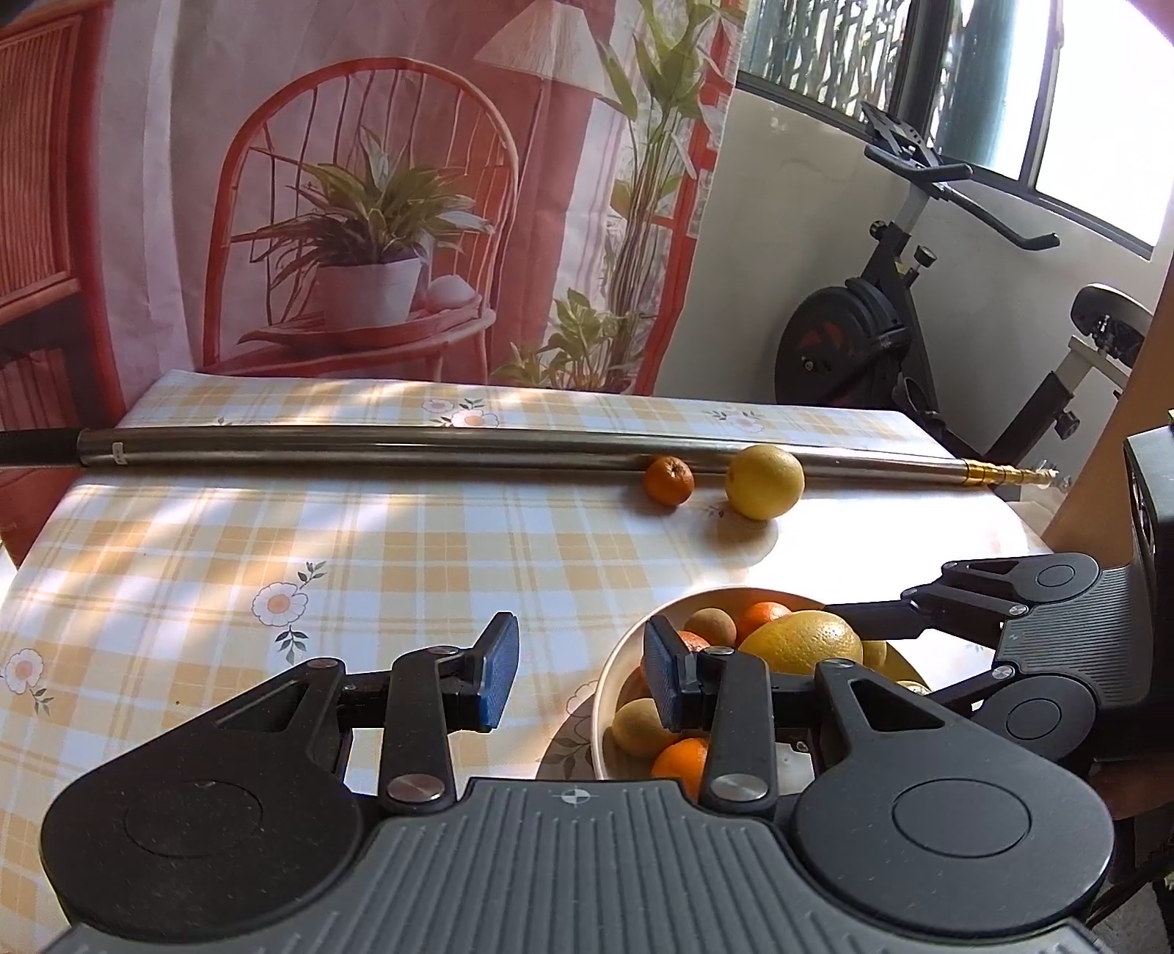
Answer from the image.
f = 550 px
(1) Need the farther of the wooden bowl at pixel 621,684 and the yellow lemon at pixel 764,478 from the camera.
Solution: the yellow lemon
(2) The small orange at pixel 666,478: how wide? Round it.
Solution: 4 centimetres
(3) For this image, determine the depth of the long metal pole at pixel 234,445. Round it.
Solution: 32 centimetres
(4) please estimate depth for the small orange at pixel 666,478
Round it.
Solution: 37 centimetres
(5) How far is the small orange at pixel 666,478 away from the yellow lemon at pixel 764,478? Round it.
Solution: 7 centimetres
